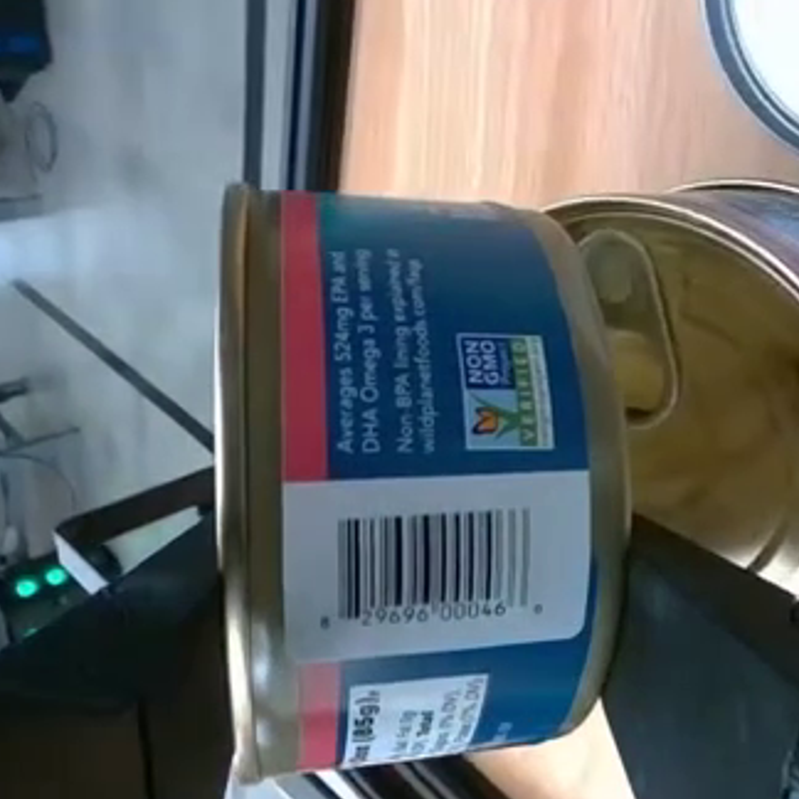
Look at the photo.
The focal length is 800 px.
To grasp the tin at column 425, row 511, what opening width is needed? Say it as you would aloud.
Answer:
four centimetres
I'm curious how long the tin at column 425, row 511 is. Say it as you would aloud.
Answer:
seven centimetres
